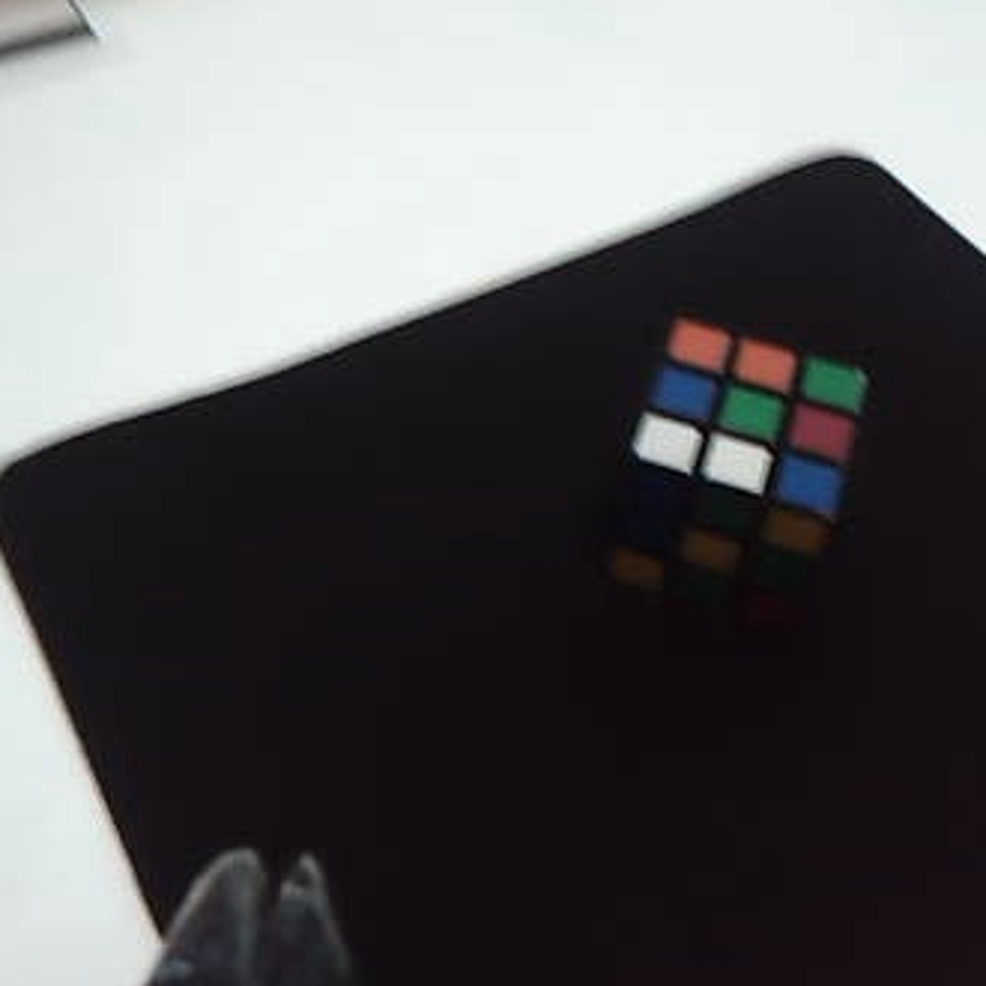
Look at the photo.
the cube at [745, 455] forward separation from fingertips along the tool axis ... 25 centimeters
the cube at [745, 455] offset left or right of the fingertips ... right: 10 centimeters
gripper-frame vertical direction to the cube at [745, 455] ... down
